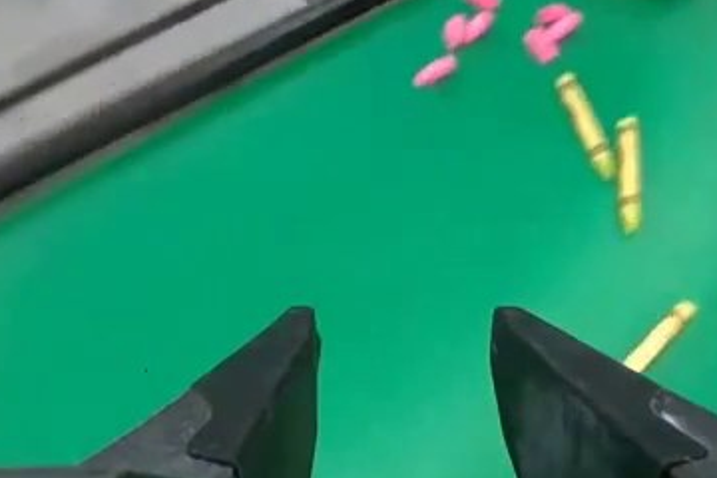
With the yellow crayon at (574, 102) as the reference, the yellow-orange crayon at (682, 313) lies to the right in the picture.
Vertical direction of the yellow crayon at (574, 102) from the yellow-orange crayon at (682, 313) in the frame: up
